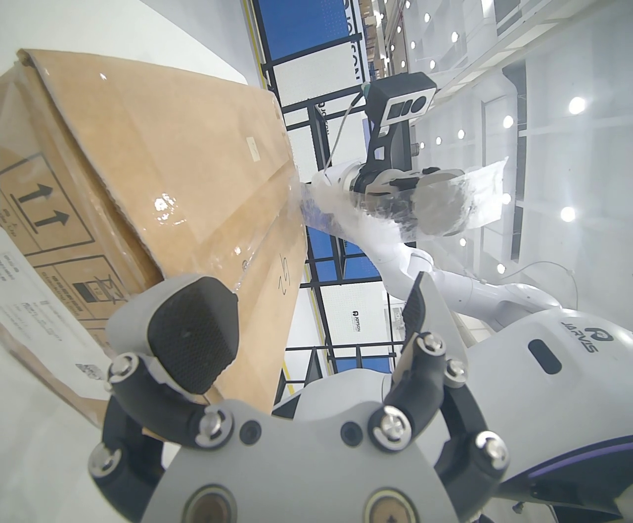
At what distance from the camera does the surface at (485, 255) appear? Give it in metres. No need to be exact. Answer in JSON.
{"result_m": 4.52}
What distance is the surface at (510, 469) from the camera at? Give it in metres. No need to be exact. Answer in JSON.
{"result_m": 0.29}
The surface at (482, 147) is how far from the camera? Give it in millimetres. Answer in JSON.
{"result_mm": 4310}
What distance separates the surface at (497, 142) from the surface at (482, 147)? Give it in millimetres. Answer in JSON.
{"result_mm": 249}
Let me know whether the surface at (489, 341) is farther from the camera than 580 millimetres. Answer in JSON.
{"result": false}
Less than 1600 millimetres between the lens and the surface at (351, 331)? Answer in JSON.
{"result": false}
